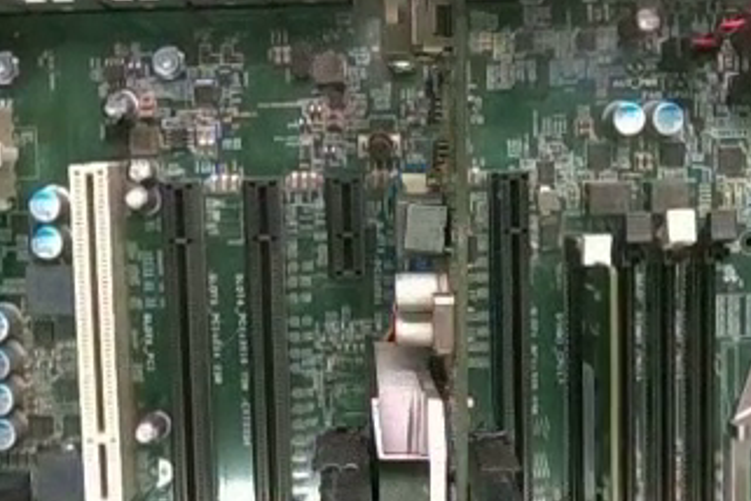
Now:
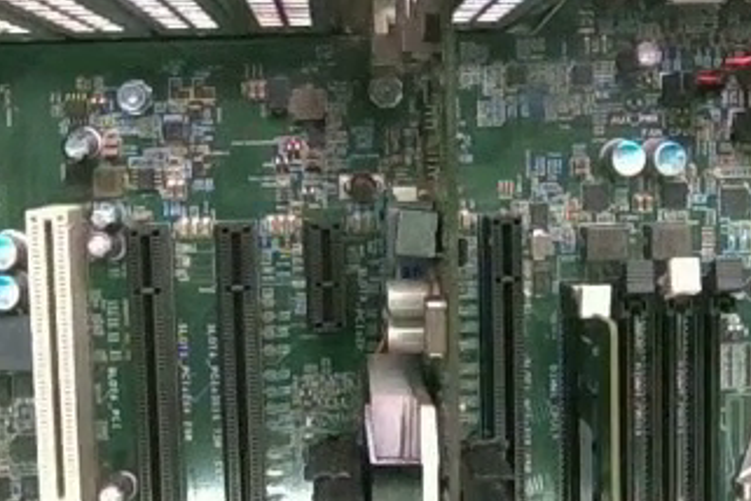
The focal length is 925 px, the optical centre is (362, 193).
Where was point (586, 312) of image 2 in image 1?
[588, 260]
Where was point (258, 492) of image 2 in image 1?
[283, 431]
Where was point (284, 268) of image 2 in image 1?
[307, 221]
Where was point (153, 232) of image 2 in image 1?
[186, 187]
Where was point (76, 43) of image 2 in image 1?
[113, 12]
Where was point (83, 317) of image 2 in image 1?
[120, 266]
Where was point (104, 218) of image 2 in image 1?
[140, 174]
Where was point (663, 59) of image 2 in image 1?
[661, 25]
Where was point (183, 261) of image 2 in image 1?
[213, 215]
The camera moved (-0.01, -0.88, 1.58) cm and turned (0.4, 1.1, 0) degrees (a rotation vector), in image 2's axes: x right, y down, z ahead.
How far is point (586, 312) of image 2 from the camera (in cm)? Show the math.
Match in image 1: (588, 260)
Lens distortion: small
With the camera's turn undone = (588, 260) rotated by (-0.4, -1.1, 0) degrees = (569, 266)
Parallax in y = 266 − 312 = -46 px
Pixels from centre = 266 − 193 = 73 px
Depth = (focal length × move down − pixels from centre × move ahead) / parallax = (925 × (-0.88) − 73 × 1.58) / (-46) = (-814 − 115.34) / (-46) = -929.34 / (-46) = 20.2 cm
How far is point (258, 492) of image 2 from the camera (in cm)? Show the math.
Match in image 1: (283, 431)
Lens distortion: small
With the camera's turn undone = (283, 431) rotated by (-0.4, -1.1, 0) degrees = (265, 438)
Parallax in y = 438 − 492 = -54 px
Pixels from centre = 438 − 193 = 245 px
Depth = (focal length × move down − pixels from centre × move ahead) / parallax = (925 × (-0.88) − 245 × 1.58) / (-54) = (-814 − 387.1) / (-54) = -1201.1 / (-54) = 22.2 cm
